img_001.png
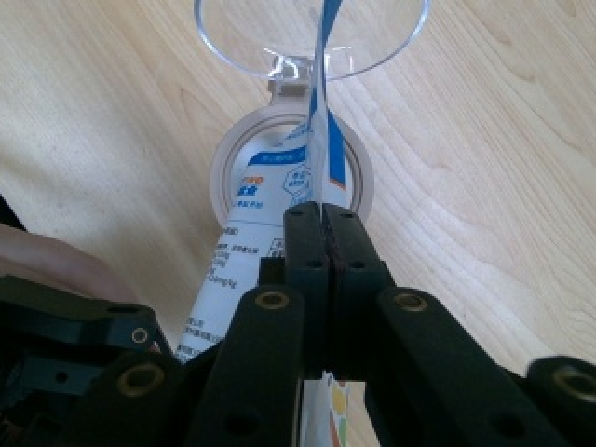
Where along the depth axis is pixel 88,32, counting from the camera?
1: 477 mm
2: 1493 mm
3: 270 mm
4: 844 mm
3
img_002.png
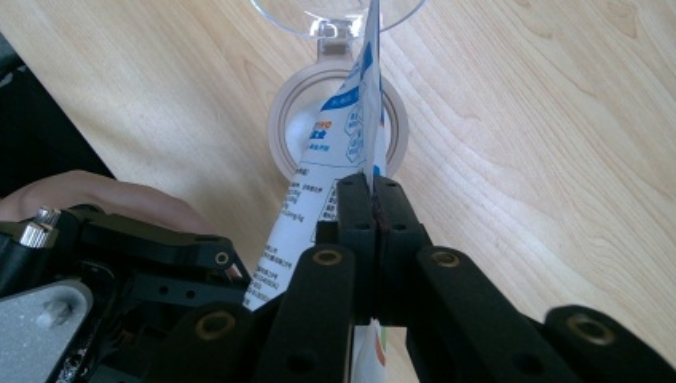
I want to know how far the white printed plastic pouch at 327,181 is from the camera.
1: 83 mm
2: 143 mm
2
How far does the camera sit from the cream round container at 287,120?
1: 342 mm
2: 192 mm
2
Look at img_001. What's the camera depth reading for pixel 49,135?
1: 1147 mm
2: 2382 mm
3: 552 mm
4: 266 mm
4
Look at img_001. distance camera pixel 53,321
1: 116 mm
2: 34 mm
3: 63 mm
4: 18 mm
1
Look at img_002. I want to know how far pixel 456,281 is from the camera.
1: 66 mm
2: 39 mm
1
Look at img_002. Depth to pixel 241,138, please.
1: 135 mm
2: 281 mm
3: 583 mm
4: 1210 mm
2
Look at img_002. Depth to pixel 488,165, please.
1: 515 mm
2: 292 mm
2
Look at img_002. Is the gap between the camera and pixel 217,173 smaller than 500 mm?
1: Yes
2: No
1
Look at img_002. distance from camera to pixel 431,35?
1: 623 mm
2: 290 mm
2
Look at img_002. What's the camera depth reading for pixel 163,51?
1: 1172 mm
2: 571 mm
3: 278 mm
3
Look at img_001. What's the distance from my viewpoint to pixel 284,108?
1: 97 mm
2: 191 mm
2
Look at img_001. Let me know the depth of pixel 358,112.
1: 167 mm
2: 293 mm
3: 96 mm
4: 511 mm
2
